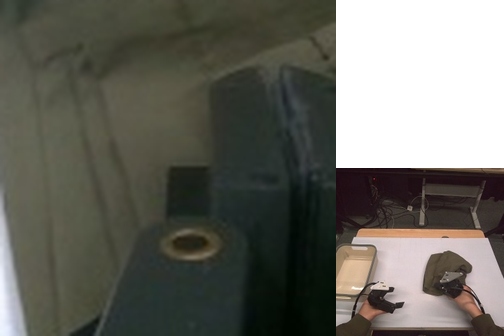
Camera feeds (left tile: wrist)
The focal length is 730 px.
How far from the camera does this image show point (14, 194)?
0.11m

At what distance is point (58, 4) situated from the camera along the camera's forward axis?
0.388 ft

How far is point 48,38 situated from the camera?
116 millimetres

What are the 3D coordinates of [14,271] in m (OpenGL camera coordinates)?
(-0.021, -0.014, -0.104)

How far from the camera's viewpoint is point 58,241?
0.320ft

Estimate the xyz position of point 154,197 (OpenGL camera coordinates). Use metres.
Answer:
(-0.002, -0.004, -0.099)

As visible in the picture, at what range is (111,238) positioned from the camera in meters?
0.10

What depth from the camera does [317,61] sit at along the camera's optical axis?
0.12 meters

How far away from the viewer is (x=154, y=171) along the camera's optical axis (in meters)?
0.10

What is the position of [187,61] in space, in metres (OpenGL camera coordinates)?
(0.003, 0.017, -0.116)

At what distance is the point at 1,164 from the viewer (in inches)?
4.51

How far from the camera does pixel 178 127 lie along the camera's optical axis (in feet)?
0.35
